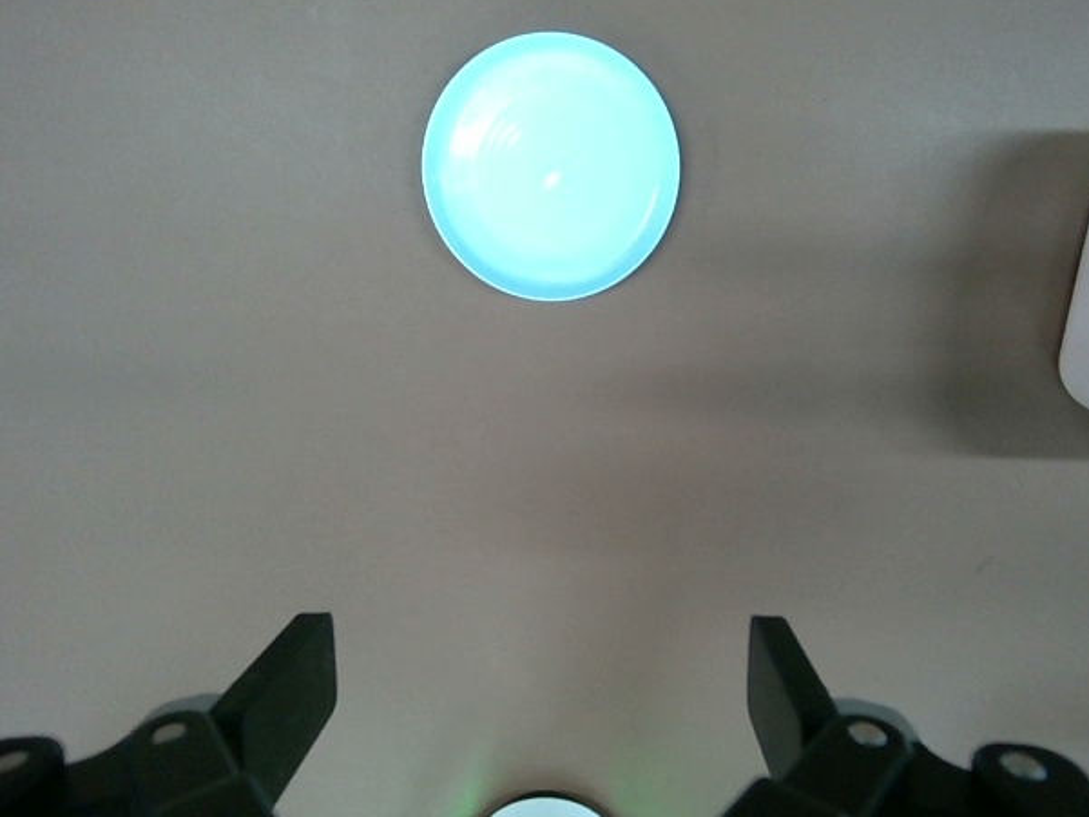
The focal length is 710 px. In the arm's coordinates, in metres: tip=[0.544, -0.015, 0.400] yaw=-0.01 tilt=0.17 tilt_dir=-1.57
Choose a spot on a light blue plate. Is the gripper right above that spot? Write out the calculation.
Light blue plate: at (549, 145)
Where the gripper would land: (571, 338)
Offset right in the image ≈ -0.011 m
Offset up in the image ≈ 0.145 m
Image right, in the arm's axes = (cos(yaw), sin(yaw)) = (cos(-0.01), sin(-0.01)) = (1.000, -0.010)
Image up, in the arm's axes = (-sin(yaw), cos(yaw)) = (0.010, 1.000)
Move = offset right × image right + offset up × image up = -0.011 × (1.000, -0.010) + 0.145 × (0.010, 1.000) = (-0.010, 0.145) m
New position = tip + move = (0.544, -0.015) + (-0.010, 0.145) = (0.534, 0.130) m
Distance to move = √((-0.010)² + 0.145²) = 0.145 m
Lined up (within 0.02 m)? 0.145 ≥ 0.02, so no
